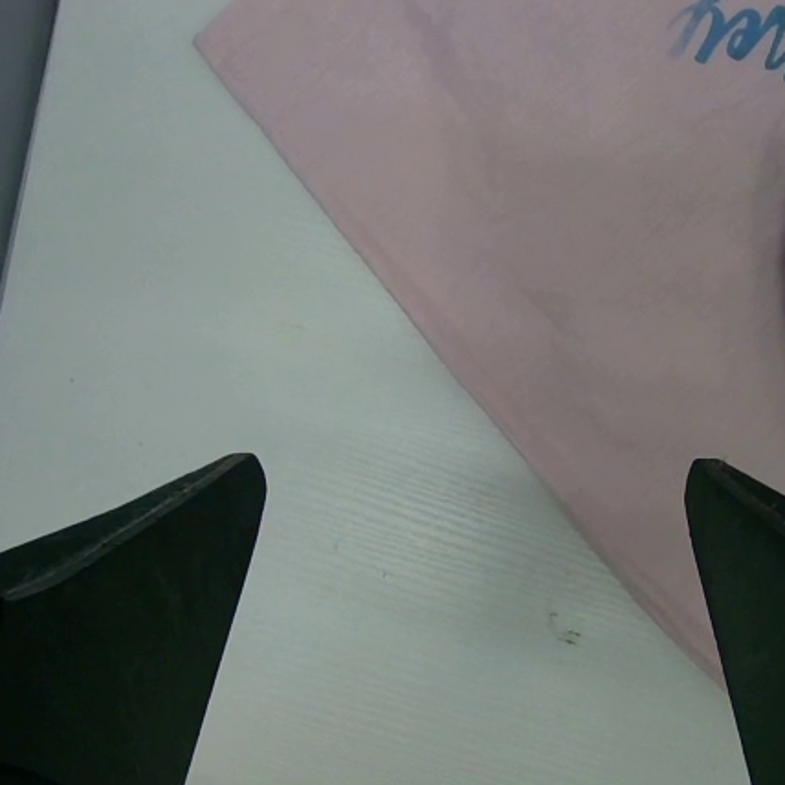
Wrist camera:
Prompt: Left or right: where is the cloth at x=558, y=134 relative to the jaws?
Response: right

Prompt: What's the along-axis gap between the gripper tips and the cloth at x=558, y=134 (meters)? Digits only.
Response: 0.181

